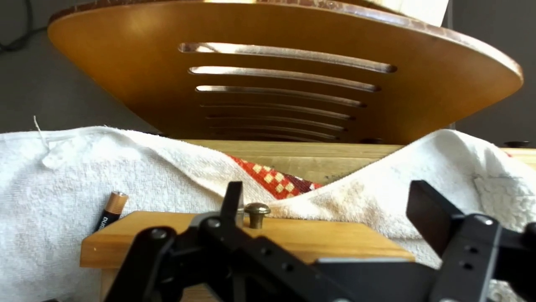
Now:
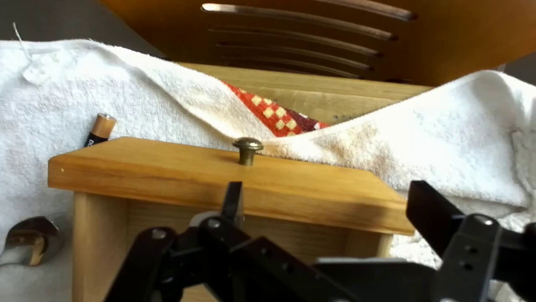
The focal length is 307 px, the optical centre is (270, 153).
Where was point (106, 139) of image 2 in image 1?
[119, 215]
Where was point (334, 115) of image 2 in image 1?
[325, 175]
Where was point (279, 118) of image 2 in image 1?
[279, 182]
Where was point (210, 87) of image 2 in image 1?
[215, 160]
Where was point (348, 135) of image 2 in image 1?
[340, 192]
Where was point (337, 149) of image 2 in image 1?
[332, 206]
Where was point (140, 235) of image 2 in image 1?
on the gripper
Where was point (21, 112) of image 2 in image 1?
[36, 196]
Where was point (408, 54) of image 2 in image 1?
[376, 117]
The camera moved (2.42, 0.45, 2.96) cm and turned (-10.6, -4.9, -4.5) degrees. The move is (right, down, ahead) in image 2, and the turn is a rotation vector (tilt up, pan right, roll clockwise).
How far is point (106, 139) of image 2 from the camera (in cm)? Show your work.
In image 1: (119, 215)
Lens distortion: small
Corrected for the turn = (119, 215) rotated by (10.6, 4.9, 4.5) degrees = (151, 146)
Disparity in x = 151 - 106 = 45 px
Pixels from centre = 151 - 270 = -119 px
Depth = (focal length * move right - pixels from centre * move ahead) / disparity = (307 * 2.42 - (-119) * 2.96) / 45 = (742.94 - (-352.24)) / 45 = 1095.18 / 45 = 24.3 cm
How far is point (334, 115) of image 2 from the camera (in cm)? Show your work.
In image 1: (325, 175)
Lens distortion: small
Corrected for the turn = (325, 175) rotated by (10.6, 4.9, 4.5) degrees = (353, 123)
Disparity in x = 353 - 334 = 19 px
Pixels from centre = 353 - 270 = 83 px
Depth = (focal length * move right - pixels from centre * move ahead) / disparity = (307 * 2.42 - 83 * 2.96) / 19 = (742.94 - 245.68) / 19 = 497.26 / 19 = 26.2 cm
